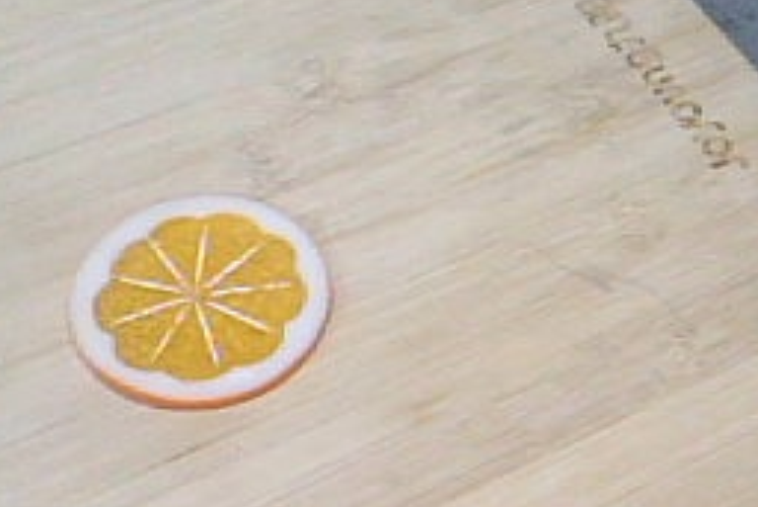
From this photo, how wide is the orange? 56 mm
